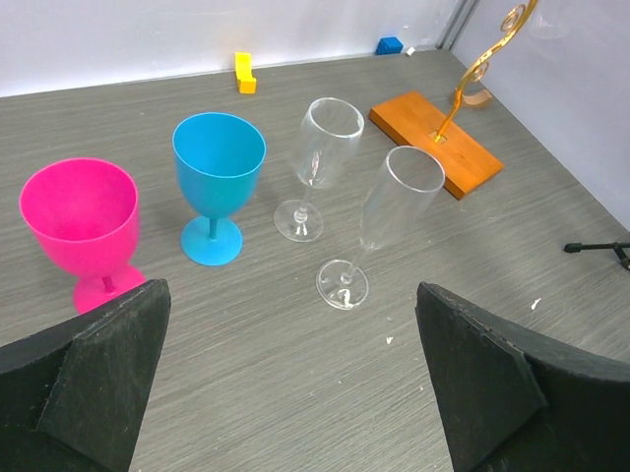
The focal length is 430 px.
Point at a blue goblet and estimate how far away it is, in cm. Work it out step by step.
Pixel: (220, 147)
Edge pixels: (182, 191), (255, 185)
Apparent size = sqrt((255 - 182)^2 + (191 - 185)^2) = 73 px
Physical size ≈ 7.0 cm
Distance from the camera = focal length * physical size / apparent size = 430 * 7.0 / 73 = 41.2 cm
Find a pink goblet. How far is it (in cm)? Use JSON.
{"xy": [77, 202], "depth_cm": 37.5}
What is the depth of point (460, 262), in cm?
59.0
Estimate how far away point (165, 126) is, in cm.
61.7
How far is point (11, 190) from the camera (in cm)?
50.2
